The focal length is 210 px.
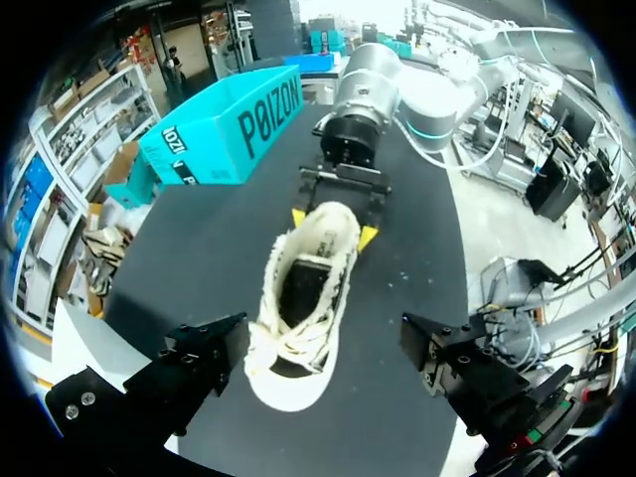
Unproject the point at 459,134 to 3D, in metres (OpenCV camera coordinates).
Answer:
(1.403, -1.186, 1.672)

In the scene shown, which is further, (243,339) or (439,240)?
(439,240)

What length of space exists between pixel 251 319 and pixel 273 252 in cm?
12.3

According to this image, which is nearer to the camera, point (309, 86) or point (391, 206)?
point (391, 206)

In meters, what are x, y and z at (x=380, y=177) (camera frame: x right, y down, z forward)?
(0.070, -0.092, 0.264)

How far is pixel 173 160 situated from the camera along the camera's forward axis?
0.342 metres

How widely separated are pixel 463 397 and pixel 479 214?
5.278ft

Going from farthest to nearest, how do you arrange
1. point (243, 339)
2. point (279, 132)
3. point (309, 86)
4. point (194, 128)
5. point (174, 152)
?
point (309, 86) → point (279, 132) → point (174, 152) → point (194, 128) → point (243, 339)

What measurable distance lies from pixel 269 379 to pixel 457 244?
320mm

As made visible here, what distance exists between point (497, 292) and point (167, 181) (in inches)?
51.00

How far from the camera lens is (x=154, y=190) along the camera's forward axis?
123.7 centimetres

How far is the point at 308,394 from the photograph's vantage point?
6.70 inches

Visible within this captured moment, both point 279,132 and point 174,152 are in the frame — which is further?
point 279,132

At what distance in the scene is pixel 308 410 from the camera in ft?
0.624

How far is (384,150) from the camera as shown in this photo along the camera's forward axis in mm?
422

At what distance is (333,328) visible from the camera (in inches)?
7.31

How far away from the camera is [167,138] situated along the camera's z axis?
287 millimetres

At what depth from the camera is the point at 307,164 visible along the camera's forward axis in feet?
1.323

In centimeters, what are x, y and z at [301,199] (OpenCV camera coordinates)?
(-3.6, -6.6, 28.8)

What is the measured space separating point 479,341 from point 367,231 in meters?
0.215

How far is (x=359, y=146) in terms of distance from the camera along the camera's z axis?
0.216 m

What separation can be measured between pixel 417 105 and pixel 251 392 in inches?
18.92

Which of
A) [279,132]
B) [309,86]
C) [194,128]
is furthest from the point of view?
[309,86]
